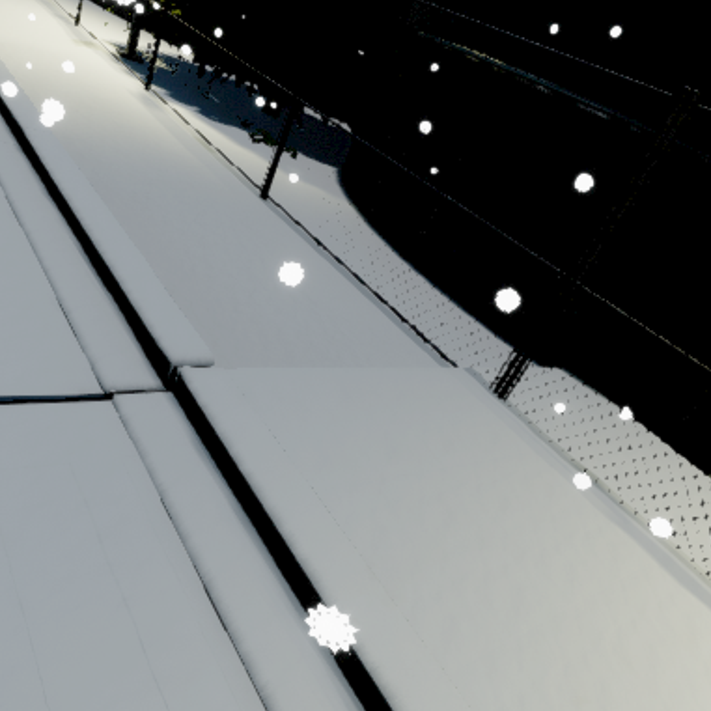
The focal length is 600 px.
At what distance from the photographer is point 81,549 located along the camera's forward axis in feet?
9.45

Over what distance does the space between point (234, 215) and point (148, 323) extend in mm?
3836

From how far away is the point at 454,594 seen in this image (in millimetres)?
3297

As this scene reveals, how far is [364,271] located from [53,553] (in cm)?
590

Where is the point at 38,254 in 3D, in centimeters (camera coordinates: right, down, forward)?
(-265, -83, 503)

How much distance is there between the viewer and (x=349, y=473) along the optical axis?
386 cm

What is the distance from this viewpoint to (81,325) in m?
4.37

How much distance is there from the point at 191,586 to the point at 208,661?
406mm

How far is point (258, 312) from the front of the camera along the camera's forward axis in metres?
6.03

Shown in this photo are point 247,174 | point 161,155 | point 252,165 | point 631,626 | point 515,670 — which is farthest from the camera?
point 252,165

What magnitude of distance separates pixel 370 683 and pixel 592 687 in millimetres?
1315

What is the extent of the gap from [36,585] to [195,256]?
4.59 meters

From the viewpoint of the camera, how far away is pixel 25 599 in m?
2.56

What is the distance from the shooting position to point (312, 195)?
34.6 ft

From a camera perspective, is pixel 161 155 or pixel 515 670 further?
pixel 161 155

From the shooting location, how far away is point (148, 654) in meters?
2.58

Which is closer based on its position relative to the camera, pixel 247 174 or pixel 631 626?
pixel 631 626

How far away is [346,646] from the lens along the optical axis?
45.9 inches

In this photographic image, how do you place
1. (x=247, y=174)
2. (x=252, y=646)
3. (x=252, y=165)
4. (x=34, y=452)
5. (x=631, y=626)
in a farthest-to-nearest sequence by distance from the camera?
(x=252, y=165) > (x=247, y=174) > (x=631, y=626) > (x=34, y=452) > (x=252, y=646)

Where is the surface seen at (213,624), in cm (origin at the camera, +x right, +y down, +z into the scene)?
(-69, 131, 284)

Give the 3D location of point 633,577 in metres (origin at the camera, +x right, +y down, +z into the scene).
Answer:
(1.96, 1.58, 4.16)

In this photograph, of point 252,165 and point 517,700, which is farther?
point 252,165

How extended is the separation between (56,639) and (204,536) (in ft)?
2.81
